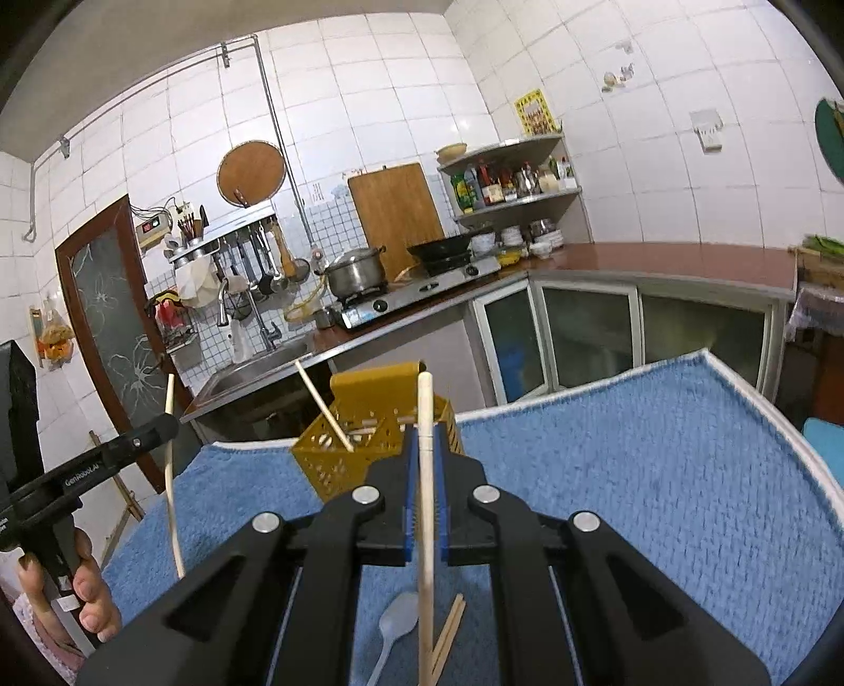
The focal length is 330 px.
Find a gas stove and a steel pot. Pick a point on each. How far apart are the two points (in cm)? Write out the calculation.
Gas stove: pixel (400, 296), depth ≈ 122.3 cm
Steel pot: pixel (356, 272), depth ≈ 125.4 cm
Difference in the image plane ≈ 20.6 cm
Depth difference = 125.4 − 122.3 = 3.1 cm
Distance = √(difference in the image plane² + depth difference²) = √(20.6² + 3.1²) = 20.8 cm
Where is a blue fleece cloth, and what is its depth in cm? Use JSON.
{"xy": [663, 451], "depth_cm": 27.8}
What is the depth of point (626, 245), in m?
1.272
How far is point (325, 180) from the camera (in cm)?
147.0
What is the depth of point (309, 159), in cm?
141.0
